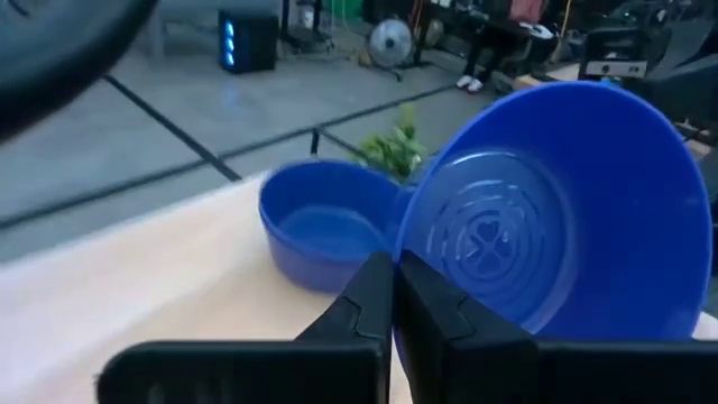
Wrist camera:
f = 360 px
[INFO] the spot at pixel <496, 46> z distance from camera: 3.664 m
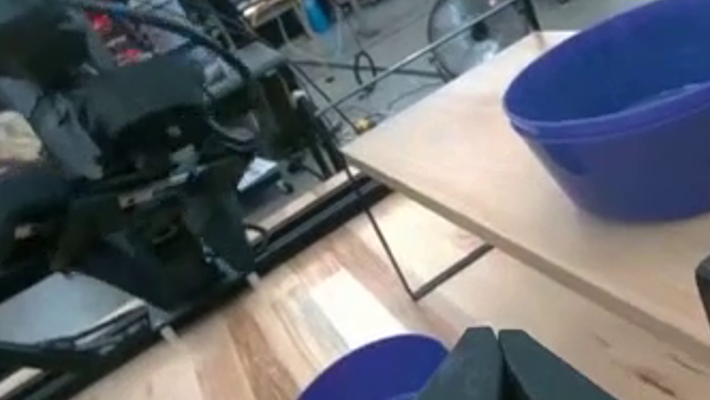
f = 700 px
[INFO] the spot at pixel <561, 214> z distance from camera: 0.296 m
